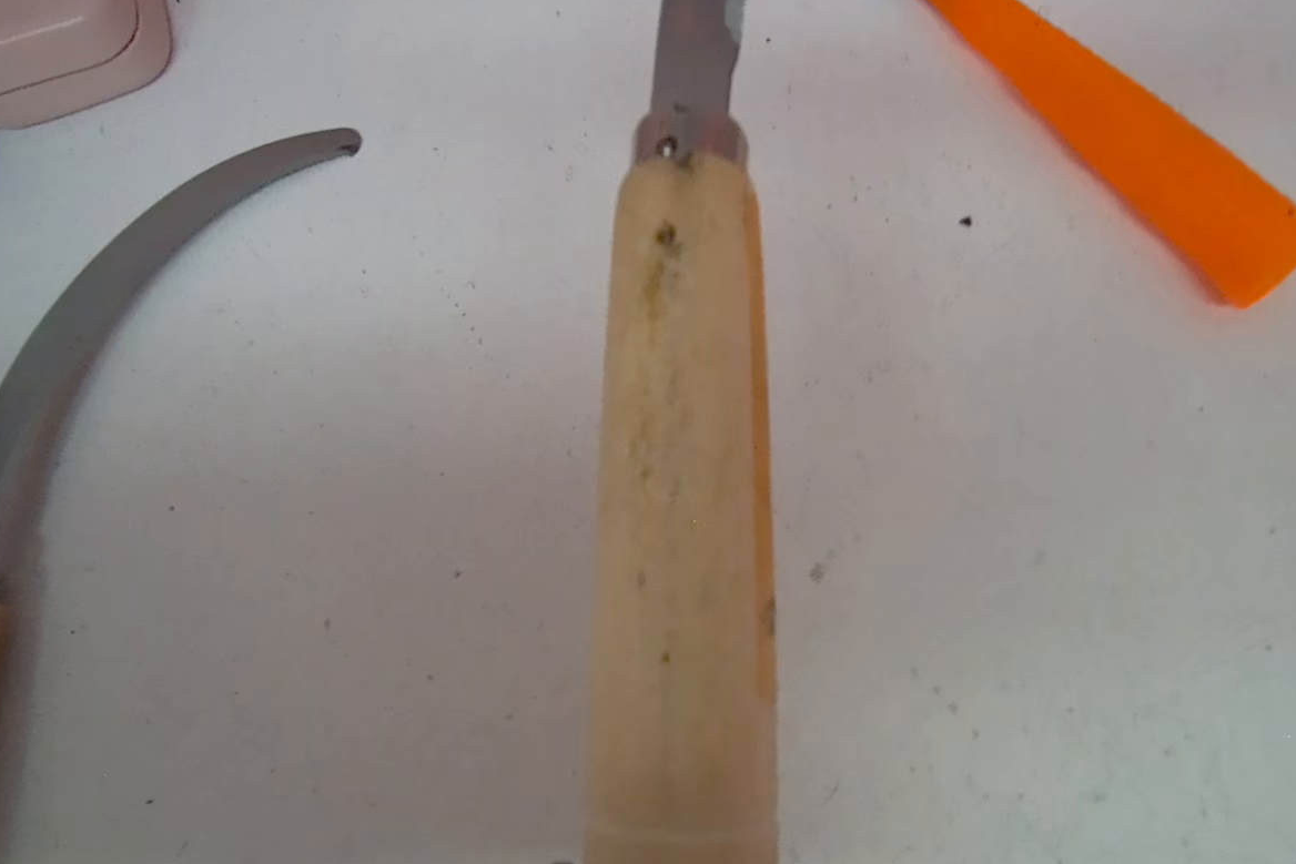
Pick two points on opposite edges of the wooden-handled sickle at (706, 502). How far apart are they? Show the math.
True size ≈ 2.1 cm
Edges: (599, 502), (769, 502)
Size in pixels = 769 - 599 = 170 px
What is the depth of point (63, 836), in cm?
18.6
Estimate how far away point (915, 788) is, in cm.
17.9
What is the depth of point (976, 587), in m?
0.19
